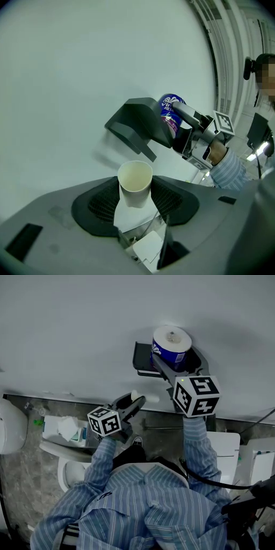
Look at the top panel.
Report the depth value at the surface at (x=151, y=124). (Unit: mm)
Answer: 208 mm
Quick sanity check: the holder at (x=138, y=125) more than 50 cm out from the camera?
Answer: nope
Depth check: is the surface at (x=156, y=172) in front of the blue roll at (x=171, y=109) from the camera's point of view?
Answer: nope
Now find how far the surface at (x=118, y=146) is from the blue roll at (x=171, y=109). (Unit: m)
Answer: 0.178 m
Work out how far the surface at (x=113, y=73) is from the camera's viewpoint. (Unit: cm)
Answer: 15.9 cm
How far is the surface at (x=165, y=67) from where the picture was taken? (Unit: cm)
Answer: 24.1 cm
